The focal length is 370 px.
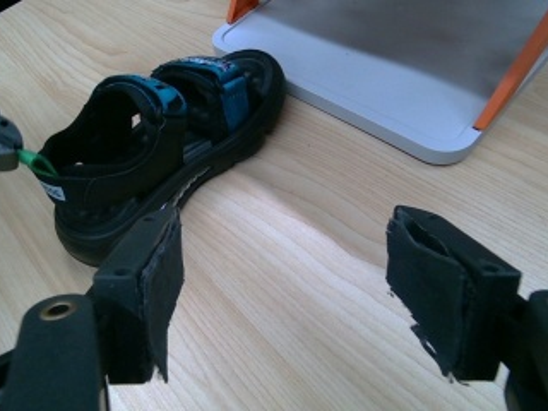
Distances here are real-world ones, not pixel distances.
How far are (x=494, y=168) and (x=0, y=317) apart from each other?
1.076 ft

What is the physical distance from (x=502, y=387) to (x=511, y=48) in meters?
0.240

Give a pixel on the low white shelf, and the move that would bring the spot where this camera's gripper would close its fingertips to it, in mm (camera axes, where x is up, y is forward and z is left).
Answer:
(406, 69), offset (109, 173, -97)

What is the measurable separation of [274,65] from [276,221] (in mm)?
117

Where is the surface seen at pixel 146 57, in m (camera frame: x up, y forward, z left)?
(0.144, 0.355, 0.124)

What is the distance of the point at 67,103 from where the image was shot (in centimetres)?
33.3

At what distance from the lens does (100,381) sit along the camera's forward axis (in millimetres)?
50

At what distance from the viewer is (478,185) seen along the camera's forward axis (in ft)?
0.779

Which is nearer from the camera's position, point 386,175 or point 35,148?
point 386,175

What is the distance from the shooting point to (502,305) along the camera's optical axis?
0.236ft

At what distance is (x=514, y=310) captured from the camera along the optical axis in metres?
0.072

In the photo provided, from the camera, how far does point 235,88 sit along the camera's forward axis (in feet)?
0.803

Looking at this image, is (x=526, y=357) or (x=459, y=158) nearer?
(x=526, y=357)

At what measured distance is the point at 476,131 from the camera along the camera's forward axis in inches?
9.56

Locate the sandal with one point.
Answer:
(156, 146)

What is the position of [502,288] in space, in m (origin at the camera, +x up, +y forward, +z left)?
(-0.015, 0.071, -0.042)

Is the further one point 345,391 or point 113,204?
point 113,204

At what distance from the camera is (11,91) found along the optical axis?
1.163 feet

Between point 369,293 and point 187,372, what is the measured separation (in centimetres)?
10.8
